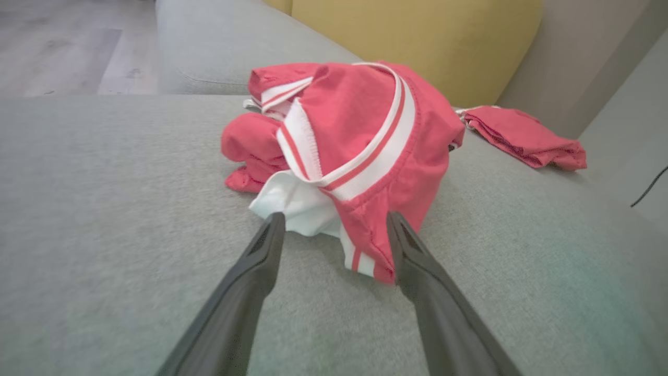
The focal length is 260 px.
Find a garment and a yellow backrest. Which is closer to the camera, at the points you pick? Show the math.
Garment: at (513, 131), depth: about 37.7 cm
Yellow backrest: at (460, 39), depth: about 59.0 cm
Comparison: 37.7 < 59.0
Closer: garment
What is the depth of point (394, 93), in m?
0.155
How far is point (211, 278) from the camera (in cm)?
12.5
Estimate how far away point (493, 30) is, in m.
0.580
